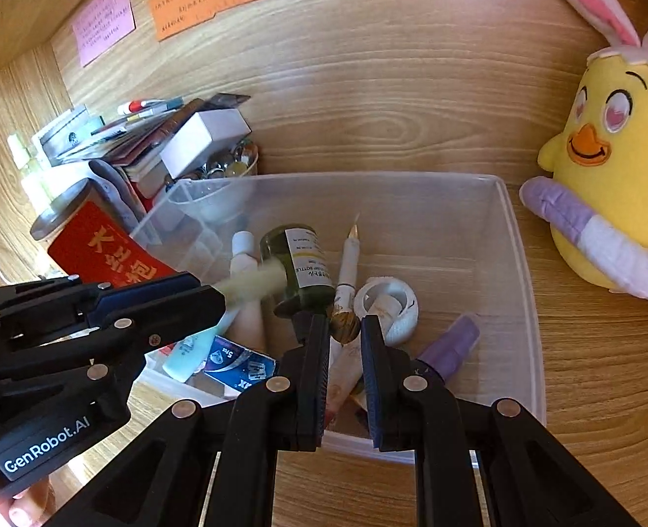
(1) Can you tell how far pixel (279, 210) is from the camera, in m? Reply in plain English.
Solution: The estimated depth of pixel (279, 210) from the camera is 0.232 metres.
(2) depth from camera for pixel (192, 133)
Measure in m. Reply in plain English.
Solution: Measured from the camera, pixel (192, 133) is 0.248 metres away.
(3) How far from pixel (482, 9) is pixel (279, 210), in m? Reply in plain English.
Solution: Measured in 3D, the distance from pixel (279, 210) to pixel (482, 9) is 0.240 metres.
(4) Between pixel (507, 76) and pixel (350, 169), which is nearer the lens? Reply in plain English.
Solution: Between pixel (507, 76) and pixel (350, 169), the nearer to the camera turns out to be pixel (507, 76).
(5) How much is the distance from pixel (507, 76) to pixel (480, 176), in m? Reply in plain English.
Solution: The distance separating pixel (507, 76) and pixel (480, 176) is roughly 0.125 metres.
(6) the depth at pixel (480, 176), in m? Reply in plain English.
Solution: The distance from the camera to pixel (480, 176) is 0.163 metres.
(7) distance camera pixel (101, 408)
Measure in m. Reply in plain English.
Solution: Pixel (101, 408) sits 0.063 metres from the camera.
